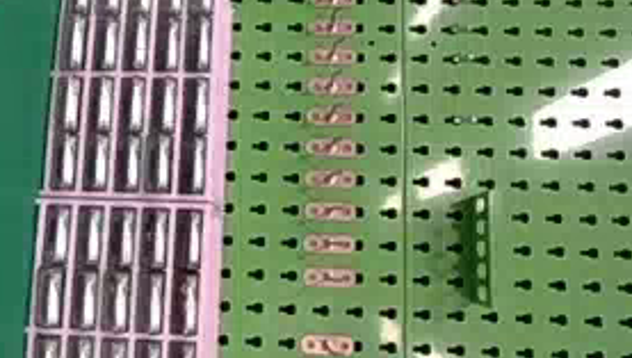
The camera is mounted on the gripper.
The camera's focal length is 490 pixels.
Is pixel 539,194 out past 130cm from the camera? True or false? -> False
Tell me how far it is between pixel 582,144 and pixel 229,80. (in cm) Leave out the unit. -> 55.7
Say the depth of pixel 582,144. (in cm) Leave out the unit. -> 80.9
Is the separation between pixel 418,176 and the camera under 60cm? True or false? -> False
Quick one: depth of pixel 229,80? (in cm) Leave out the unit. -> 78.6
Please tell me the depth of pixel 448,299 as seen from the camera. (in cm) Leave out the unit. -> 75.6
